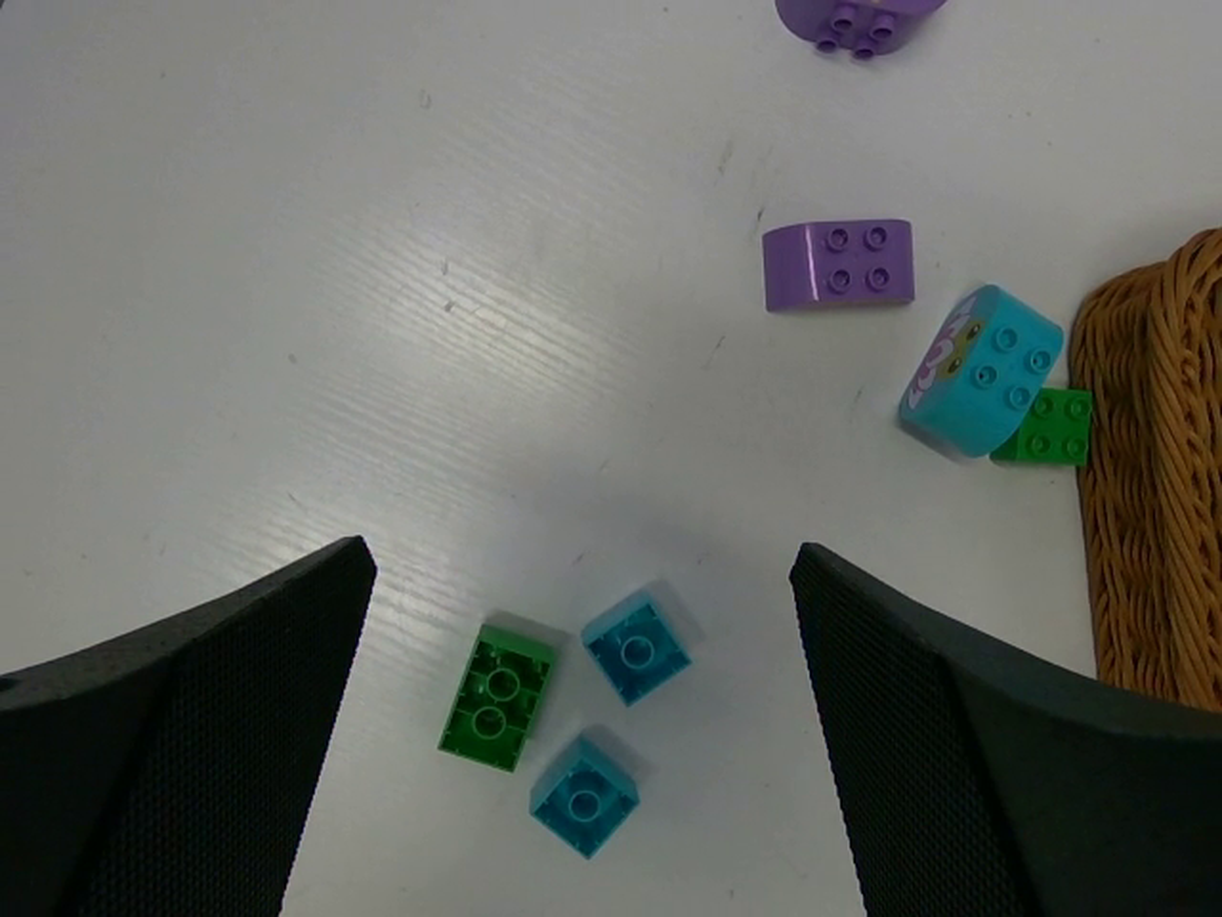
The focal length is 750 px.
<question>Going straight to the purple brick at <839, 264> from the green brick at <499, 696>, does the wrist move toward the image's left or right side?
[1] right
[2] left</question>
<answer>1</answer>
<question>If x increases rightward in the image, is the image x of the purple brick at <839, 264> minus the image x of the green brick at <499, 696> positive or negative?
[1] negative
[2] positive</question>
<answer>2</answer>
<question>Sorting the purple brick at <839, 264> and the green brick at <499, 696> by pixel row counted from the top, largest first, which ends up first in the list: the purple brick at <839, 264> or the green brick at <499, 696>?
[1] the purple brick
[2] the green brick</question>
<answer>2</answer>
